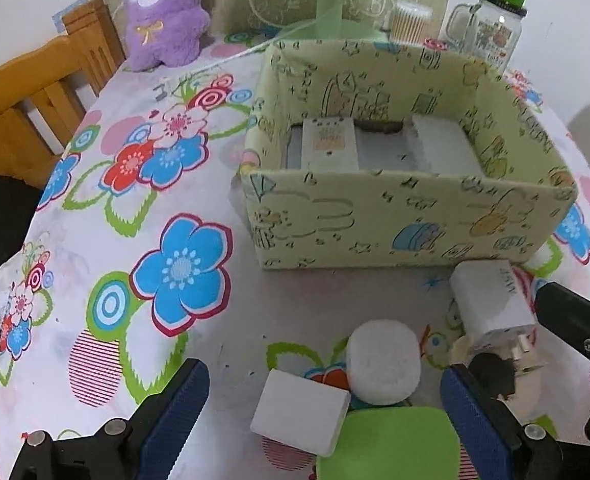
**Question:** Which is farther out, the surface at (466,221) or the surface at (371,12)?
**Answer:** The surface at (371,12)

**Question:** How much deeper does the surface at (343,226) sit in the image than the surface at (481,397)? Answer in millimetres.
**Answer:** 93 mm

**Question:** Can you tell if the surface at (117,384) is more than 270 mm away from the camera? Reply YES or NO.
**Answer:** NO

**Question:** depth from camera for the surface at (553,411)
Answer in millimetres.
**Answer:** 153 mm

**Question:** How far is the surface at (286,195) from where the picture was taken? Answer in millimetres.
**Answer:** 148 mm

